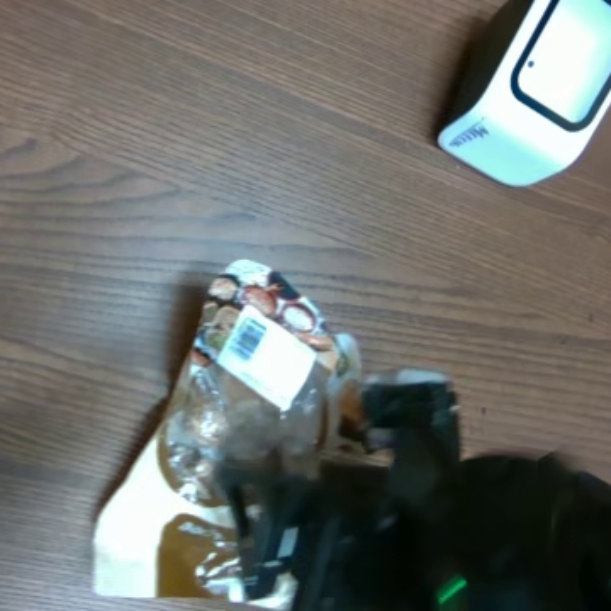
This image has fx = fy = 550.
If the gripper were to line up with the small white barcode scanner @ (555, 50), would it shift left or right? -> Right
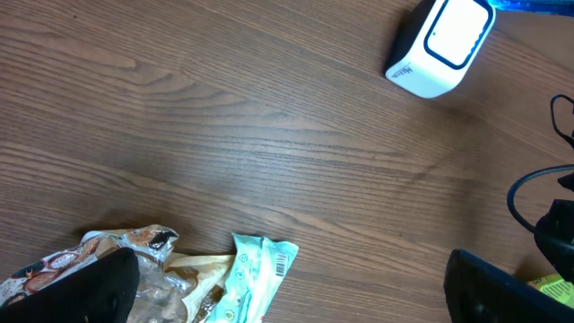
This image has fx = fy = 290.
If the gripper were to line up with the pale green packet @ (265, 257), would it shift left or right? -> Left
